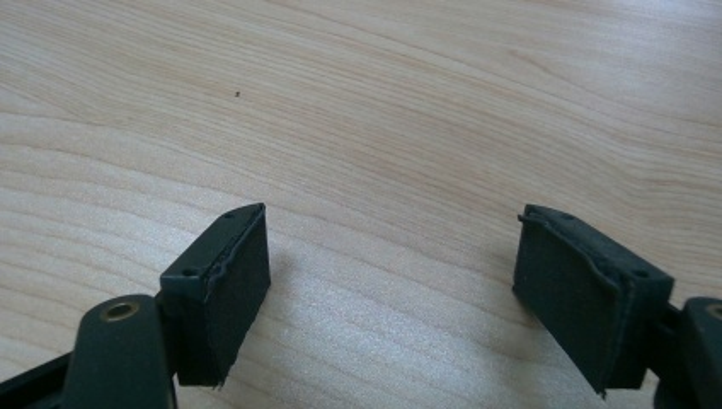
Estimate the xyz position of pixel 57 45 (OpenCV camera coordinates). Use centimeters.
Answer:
(-12.7, -6.7, 15.4)

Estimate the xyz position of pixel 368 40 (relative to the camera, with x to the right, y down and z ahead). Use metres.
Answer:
(0.004, -0.070, 0.155)

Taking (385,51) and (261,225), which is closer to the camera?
(261,225)

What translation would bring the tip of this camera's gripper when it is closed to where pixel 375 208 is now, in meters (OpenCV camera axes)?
(-0.004, -0.007, 0.005)

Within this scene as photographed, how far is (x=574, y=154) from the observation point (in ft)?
0.419

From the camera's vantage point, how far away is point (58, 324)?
100mm

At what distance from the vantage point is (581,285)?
2.72 inches

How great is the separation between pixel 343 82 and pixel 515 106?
66mm

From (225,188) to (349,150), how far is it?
0.043m

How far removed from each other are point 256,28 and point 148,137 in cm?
6.7

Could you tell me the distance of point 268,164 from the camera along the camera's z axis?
4.94 inches

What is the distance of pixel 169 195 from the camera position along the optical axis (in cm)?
12.0

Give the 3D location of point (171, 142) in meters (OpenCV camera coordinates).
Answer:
(-0.066, -0.022, 0.130)

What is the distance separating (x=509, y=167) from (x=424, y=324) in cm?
6.1

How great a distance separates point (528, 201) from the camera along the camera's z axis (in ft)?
0.390

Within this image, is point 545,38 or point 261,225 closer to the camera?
point 261,225

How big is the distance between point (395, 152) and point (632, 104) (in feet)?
0.308

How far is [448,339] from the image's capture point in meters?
0.099

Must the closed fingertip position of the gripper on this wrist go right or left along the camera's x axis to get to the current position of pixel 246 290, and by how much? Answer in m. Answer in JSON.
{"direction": "left", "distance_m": 0.033}

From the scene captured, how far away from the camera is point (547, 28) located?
159 millimetres

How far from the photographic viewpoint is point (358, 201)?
119mm

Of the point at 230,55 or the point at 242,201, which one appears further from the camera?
the point at 230,55

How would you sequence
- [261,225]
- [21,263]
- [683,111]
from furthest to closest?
[683,111] → [21,263] → [261,225]

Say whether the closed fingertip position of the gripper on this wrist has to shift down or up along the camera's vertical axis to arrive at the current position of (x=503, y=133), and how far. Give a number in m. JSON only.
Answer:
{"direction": "up", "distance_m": 0.034}

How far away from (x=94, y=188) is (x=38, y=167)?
0.023 metres

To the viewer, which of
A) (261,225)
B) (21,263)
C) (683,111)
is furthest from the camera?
(683,111)

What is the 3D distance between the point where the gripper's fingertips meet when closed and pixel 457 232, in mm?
21
